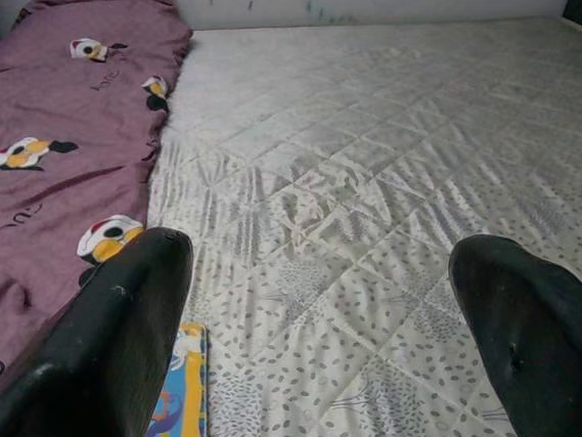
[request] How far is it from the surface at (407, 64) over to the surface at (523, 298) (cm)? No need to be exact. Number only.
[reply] 112
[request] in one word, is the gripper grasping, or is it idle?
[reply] idle
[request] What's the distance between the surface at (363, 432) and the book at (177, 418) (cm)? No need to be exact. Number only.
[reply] 17
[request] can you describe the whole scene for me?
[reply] two dark gripper fingers are spread open over a pale quilted surface, which looks like a mattress, with a leaf and dot pattern. on the left there's a purple cloth printed with cartoon characters, and a colorful flat item with blue and yellow on it is partly hidden behind the left finger. nothing is being held between the fingers.
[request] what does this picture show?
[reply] an open black gripper above a light patterned quilted surface, with a purple cartoon-print cloth on the left and a blue and yellow flat item by the left finger.
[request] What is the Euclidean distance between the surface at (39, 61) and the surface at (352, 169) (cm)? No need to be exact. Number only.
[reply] 82
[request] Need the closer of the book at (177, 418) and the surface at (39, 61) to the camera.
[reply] book at (177, 418)
